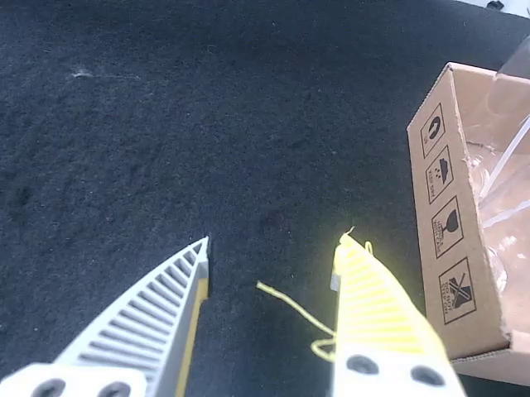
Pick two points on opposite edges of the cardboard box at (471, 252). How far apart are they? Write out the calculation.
Actual size ≈ 15.3 cm
Edges: (452, 63), (485, 377)
Apparent size = sqrt((485 - 452)^2 + (377 - 63)^2) = 316 px
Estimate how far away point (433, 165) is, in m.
0.200
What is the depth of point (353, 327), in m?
0.096
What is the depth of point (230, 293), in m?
0.174
